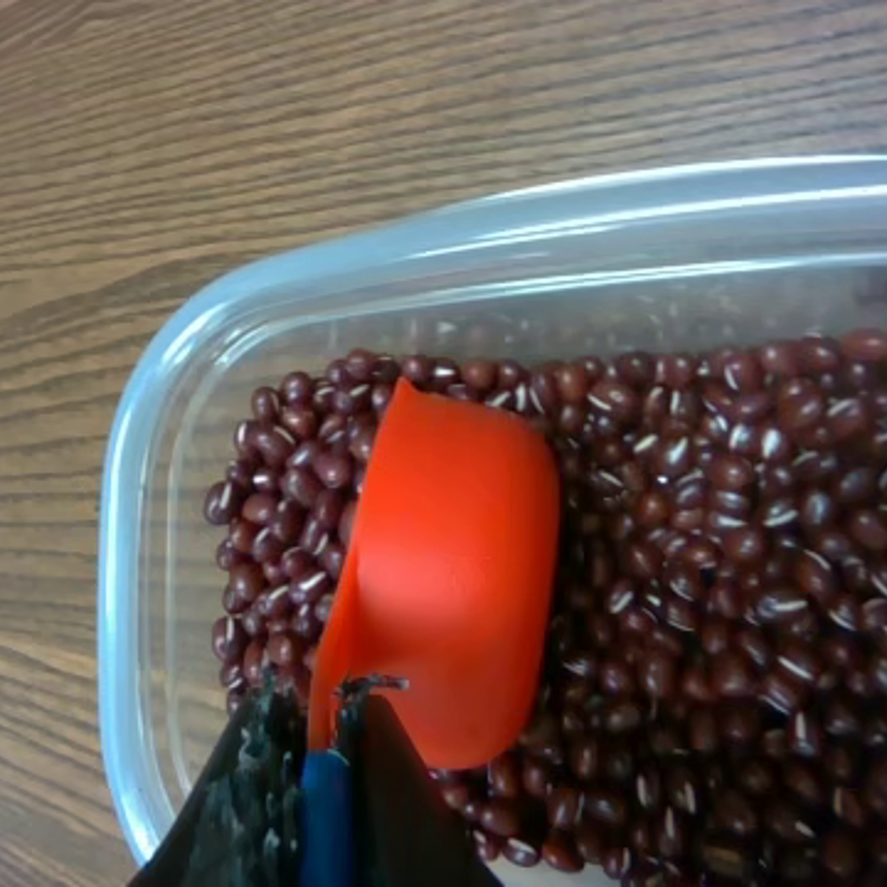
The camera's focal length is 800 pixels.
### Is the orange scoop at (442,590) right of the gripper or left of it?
Right, as far as I can tell.

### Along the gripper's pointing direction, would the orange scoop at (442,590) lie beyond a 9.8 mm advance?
yes

